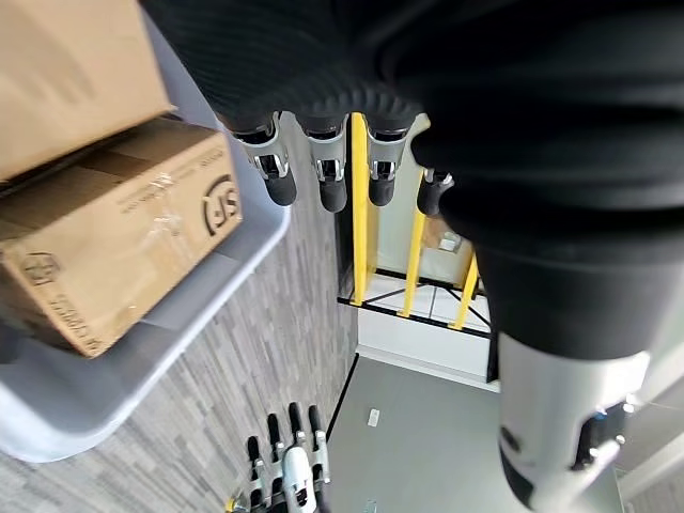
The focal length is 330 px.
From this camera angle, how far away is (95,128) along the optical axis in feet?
0.977

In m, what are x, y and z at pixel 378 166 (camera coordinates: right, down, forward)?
(0.014, -0.052, 0.158)

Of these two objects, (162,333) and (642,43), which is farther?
(162,333)

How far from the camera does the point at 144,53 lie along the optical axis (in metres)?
0.330

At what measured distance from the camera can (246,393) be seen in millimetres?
1374

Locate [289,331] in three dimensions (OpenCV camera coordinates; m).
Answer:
(-0.298, 0.277, 1.653)

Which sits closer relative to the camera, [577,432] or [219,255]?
[577,432]

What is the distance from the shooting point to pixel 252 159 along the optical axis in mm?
139

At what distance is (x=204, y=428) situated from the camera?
1144mm

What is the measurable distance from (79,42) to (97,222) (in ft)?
0.485

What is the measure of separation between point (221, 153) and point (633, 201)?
429 millimetres

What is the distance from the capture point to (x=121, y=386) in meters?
0.316

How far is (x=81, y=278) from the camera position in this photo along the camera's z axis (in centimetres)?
28.1

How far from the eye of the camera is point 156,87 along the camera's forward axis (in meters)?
0.349

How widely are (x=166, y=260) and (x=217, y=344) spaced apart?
0.841 m

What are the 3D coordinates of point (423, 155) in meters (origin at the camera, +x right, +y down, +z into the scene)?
(0.014, -0.023, 0.065)

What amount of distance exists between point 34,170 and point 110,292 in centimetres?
11.7

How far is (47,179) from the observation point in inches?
11.36

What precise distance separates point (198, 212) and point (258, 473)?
0.938 ft

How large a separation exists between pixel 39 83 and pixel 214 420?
3.834ft

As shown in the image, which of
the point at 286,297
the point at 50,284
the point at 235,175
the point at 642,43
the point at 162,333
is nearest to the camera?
the point at 642,43

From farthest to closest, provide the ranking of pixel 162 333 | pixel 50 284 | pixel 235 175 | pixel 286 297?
pixel 286 297 → pixel 235 175 → pixel 162 333 → pixel 50 284

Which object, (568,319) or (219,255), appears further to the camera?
(219,255)
